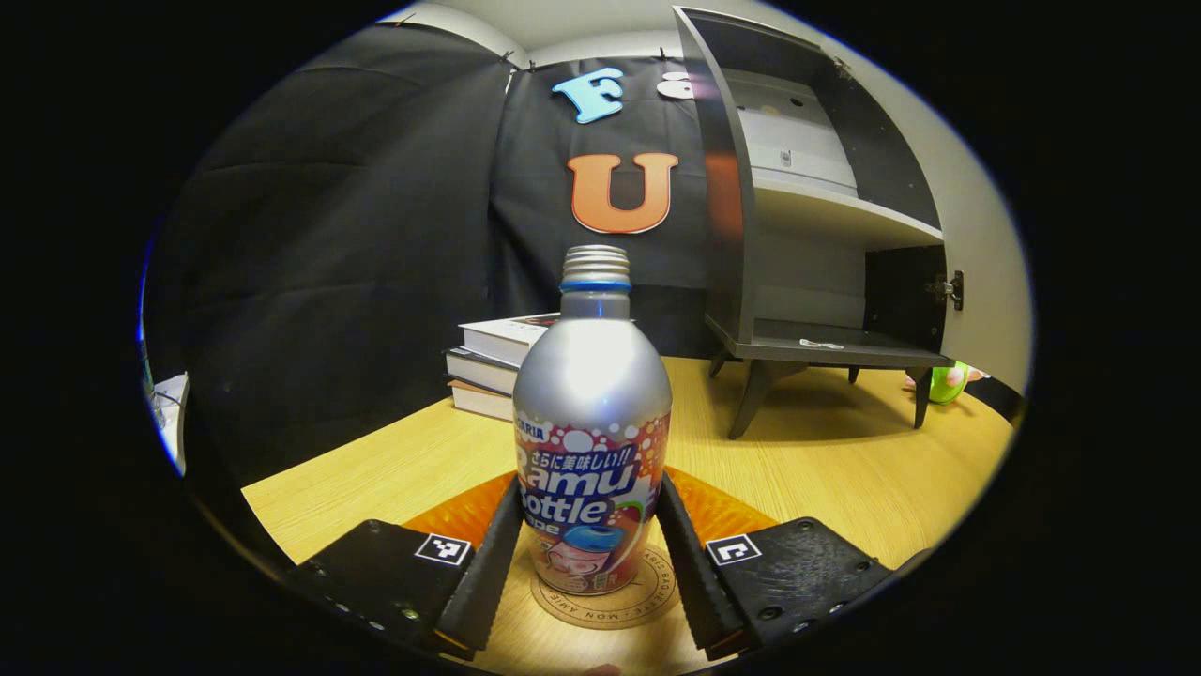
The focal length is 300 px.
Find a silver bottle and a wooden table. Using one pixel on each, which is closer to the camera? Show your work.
Silver bottle: at (591, 422), depth: about 8.6 cm
Wooden table: at (826, 451), depth: about 25.8 cm
Compare the depths: 8.6 < 25.8
Answer: silver bottle
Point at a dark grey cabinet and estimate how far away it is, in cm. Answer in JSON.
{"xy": [732, 188], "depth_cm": 27.0}
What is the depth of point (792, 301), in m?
0.48
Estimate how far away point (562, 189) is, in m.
0.75
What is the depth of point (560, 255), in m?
0.78
